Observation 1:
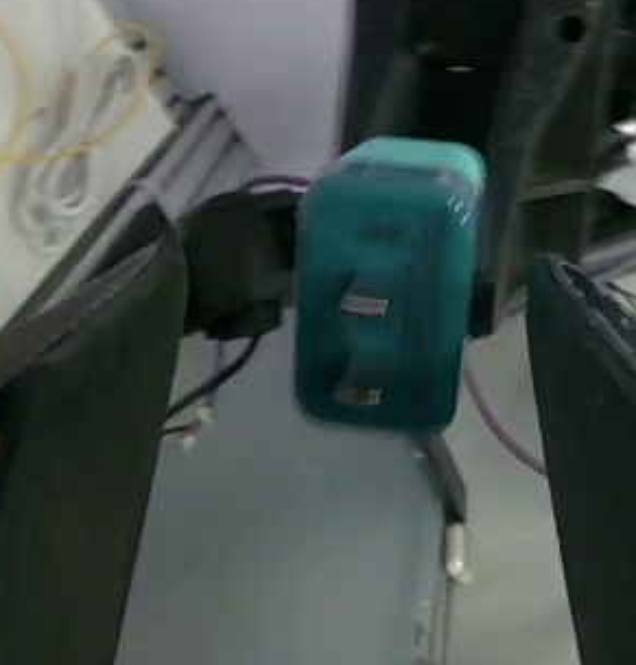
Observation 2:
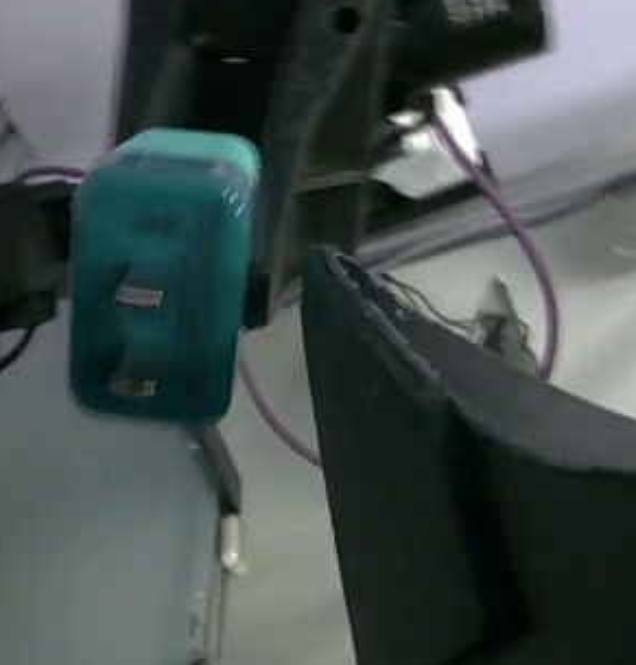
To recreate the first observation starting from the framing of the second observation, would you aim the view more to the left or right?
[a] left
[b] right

a

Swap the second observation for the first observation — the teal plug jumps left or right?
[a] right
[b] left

a

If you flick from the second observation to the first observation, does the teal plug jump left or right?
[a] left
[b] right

b

